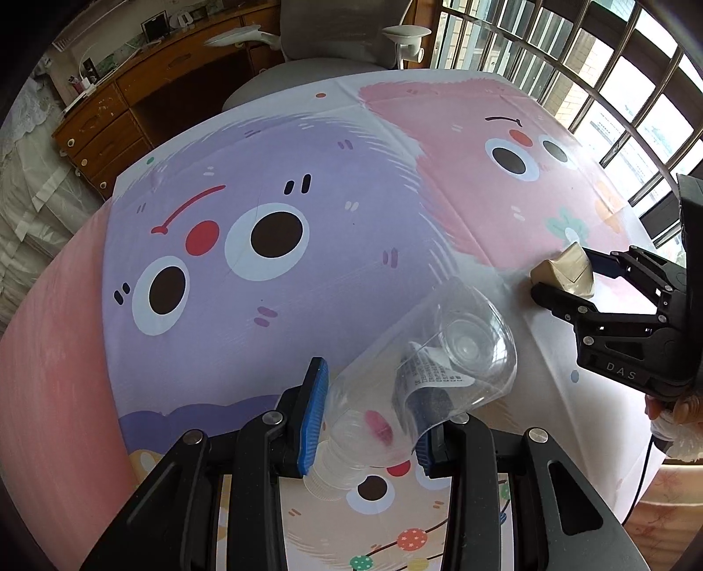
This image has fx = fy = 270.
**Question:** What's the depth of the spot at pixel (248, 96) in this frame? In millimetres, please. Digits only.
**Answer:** 553

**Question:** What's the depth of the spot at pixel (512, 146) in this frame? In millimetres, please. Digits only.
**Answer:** 239

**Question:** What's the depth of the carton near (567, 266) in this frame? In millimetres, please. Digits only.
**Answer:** 157

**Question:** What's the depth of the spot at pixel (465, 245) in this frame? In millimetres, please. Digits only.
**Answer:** 189

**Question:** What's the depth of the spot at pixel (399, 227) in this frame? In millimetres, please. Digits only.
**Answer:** 192

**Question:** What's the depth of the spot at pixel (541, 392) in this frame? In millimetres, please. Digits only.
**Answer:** 154

